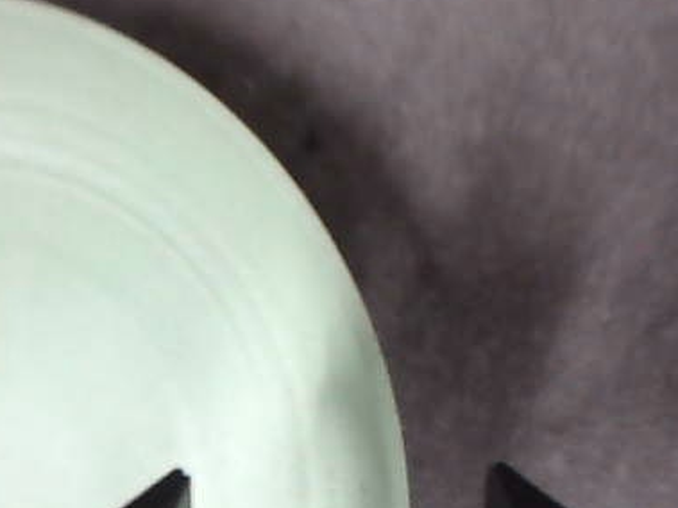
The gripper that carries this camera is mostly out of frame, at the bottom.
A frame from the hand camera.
(1) How far forward is the plate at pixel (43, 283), measured from the fingertips along where the gripper points?
A) 0.03 m
B) 0.02 m
C) 0.06 m
Solution: C
(2) For alignment with the plate, what lateral step should the arm take?
A) 0.06 m to the left
B) 0.06 m to the right
Solution: A
(3) Using the camera on the wrist, should the hand be nudged up or down to point right at the plate?
A) up
B) down
Solution: A
